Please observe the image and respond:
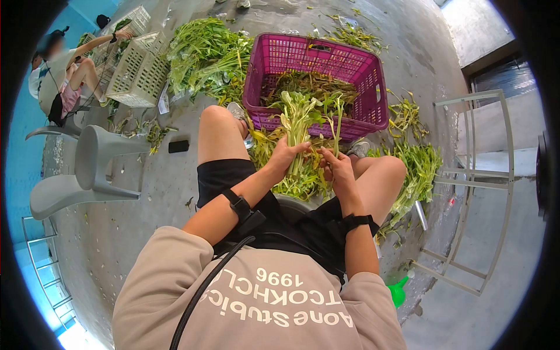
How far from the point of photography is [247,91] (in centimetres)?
63.0

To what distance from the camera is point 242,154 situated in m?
0.478

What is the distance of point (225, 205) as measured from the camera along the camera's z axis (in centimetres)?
37.8

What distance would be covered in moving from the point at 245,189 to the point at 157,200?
0.928 meters

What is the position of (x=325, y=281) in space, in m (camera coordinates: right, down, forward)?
(0.094, 0.209, 0.301)

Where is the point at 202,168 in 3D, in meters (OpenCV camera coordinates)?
(-0.201, -0.019, 0.446)

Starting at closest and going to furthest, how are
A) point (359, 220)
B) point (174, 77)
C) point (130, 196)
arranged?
point (359, 220) → point (174, 77) → point (130, 196)

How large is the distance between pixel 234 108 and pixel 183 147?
0.398m

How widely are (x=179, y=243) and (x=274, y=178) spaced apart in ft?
0.863

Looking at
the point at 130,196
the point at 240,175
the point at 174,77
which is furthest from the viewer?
the point at 130,196

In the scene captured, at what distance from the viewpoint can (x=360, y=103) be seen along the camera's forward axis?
90.6 centimetres

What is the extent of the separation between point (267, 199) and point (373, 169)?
13.20 inches

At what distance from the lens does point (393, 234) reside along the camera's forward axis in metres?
1.020

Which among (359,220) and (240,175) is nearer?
(359,220)

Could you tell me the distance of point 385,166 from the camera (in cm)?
45.9

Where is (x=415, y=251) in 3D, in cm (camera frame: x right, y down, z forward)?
(110.5, 60.6, 101.9)

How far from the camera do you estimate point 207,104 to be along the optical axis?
0.983m

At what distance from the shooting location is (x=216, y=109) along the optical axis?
45.2 cm

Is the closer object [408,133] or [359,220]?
[359,220]

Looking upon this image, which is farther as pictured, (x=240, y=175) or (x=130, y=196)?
(x=130, y=196)

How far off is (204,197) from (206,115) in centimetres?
22.0

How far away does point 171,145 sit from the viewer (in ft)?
3.247

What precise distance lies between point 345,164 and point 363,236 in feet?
0.596
